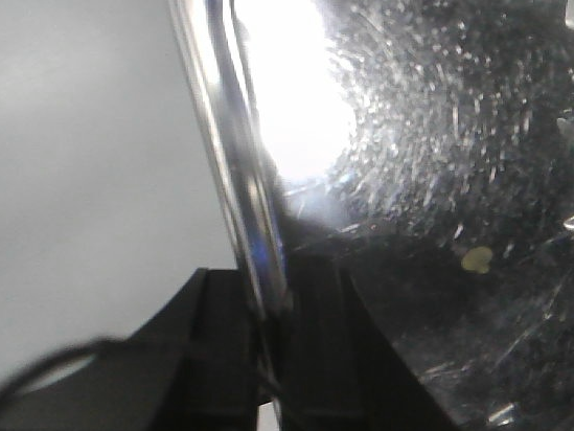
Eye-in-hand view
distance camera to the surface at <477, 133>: 150 mm
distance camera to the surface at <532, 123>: 150 mm
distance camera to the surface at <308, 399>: 80 mm
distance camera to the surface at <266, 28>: 131 mm
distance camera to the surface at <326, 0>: 131 mm
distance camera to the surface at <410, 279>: 162 mm
